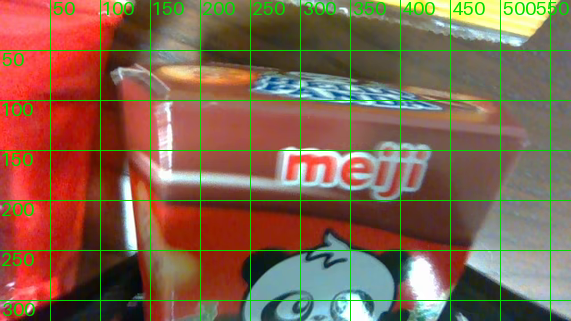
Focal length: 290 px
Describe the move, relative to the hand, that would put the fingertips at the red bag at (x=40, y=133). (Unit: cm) 6.1cm left, 4.7cm up and 0.4cm back, relative to the hand.
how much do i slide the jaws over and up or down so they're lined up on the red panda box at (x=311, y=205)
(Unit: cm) Adjust 0.6cm right and 4.2cm up.
